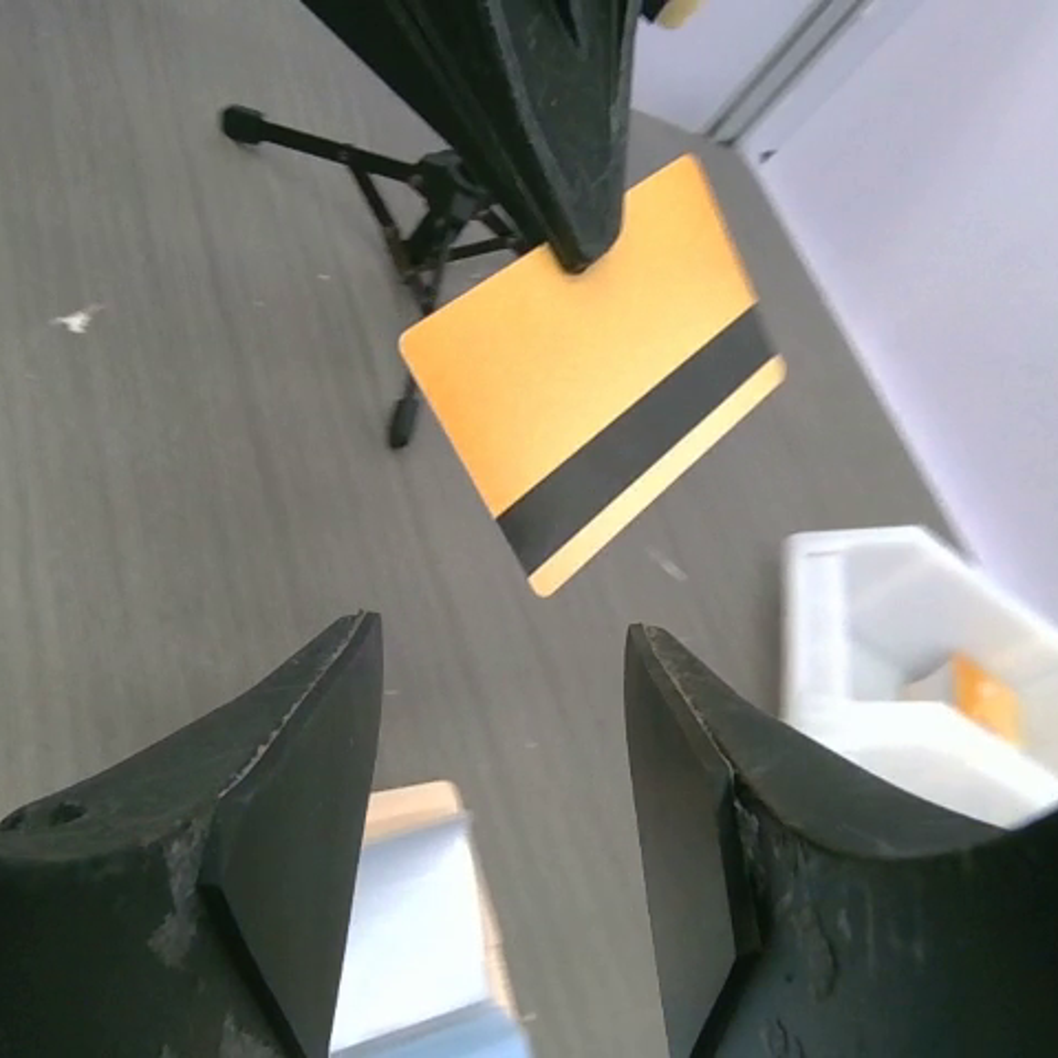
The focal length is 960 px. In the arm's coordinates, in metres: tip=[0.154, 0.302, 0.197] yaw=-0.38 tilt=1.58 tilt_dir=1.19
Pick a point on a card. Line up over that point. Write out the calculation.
Card: at (598, 375)
Going straight down, the gripper lands at: (140, 938)
Gap right in the image ≈ 0.011 m
Gap up in the image ≈ 0.053 m
Image right, in the arm's axes = (cos(yaw), sin(yaw)) = (cos(-0.38), sin(-0.38)) = (0.929, -0.371)
Image up, in the arm's axes = (-sin(yaw), cos(yaw)) = (0.371, 0.929)
Move = gap right × image right + gap up × image up = 0.011 × (0.929, -0.371) + 0.053 × (0.371, 0.929) = (0.030, 0.045) m
Target = tip + move = (0.154, 0.302) + (0.030, 0.045) = (0.184, 0.347) m
Length of the move = √(0.030² + 0.045²) = 0.054 m
Lined up before the move (within 0.02 m)? 0.054 ≥ 0.02, so no
